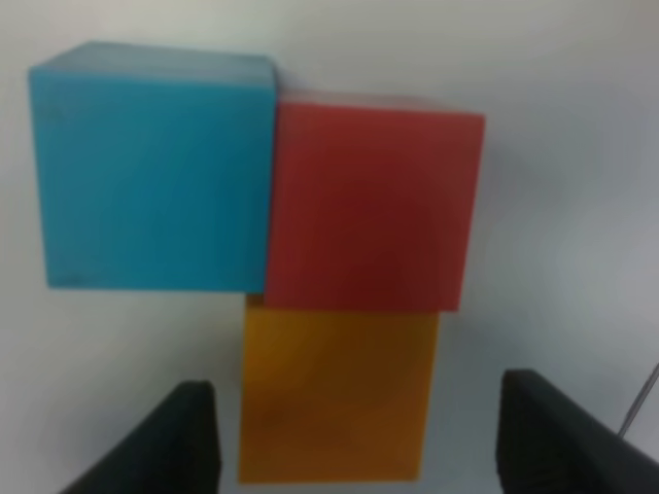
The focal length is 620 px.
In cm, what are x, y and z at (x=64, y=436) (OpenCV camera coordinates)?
(-7.1, 5.0, 17.0)

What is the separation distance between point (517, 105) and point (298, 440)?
100 mm

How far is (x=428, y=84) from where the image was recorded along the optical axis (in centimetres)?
15.7

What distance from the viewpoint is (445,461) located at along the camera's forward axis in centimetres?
19.1

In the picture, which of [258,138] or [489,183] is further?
[489,183]

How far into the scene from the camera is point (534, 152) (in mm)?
165

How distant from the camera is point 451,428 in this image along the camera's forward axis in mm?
188

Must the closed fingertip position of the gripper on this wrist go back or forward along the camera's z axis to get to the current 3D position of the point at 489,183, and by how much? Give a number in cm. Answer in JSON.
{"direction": "forward", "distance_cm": 4.7}

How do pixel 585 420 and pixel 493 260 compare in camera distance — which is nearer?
pixel 585 420

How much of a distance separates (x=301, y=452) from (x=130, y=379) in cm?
6.0

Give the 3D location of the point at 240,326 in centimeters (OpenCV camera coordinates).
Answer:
(-2.3, 2.1, 16.7)

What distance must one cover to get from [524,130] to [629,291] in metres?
0.060

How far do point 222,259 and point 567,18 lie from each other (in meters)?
0.107

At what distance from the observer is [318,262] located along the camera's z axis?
119 mm

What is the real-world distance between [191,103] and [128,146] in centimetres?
1.3

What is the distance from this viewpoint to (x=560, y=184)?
0.554 ft

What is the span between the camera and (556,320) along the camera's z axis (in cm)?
18.2

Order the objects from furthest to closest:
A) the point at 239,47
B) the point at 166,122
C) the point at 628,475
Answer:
the point at 239,47
the point at 166,122
the point at 628,475

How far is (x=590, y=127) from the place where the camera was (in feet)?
0.543

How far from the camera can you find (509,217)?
0.558 ft

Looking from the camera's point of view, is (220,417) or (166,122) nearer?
(166,122)

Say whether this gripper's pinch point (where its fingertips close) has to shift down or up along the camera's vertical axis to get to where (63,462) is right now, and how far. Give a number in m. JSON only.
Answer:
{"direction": "down", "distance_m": 0.028}

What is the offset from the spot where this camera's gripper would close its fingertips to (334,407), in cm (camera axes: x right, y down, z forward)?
(-0.3, 0.2, 1.0)

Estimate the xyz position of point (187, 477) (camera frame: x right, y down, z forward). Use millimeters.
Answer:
(-22, 36, 99)

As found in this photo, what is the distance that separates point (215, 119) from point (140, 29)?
50mm

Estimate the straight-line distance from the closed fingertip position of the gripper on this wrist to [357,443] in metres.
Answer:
0.016

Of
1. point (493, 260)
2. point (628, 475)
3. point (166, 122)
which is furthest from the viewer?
point (493, 260)
